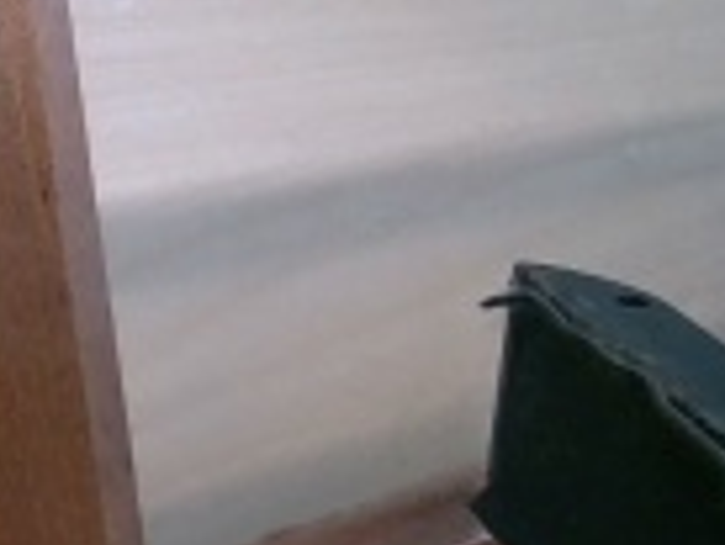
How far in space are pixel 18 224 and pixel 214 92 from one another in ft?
0.480

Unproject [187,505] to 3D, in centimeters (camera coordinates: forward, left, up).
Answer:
(16.5, 2.5, -3.4)

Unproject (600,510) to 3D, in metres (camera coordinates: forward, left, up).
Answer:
(0.089, -0.016, -0.017)

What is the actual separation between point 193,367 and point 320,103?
0.242ft

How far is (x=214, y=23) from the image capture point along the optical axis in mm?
230

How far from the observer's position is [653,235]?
0.261 metres

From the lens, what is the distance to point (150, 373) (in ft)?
0.572

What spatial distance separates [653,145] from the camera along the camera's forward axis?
282 mm

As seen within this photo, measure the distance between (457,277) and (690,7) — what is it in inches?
5.72

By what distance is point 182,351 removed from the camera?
7.08 inches

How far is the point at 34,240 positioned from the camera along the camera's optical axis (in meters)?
0.076

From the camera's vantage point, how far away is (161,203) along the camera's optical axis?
0.195 meters

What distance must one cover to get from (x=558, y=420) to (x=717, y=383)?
0.042 feet

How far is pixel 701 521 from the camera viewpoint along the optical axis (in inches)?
3.13

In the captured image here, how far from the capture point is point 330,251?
8.24 inches

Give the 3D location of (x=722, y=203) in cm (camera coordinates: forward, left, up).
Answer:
(28.1, -7.7, 1.5)

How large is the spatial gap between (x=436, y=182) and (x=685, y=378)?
0.152 m
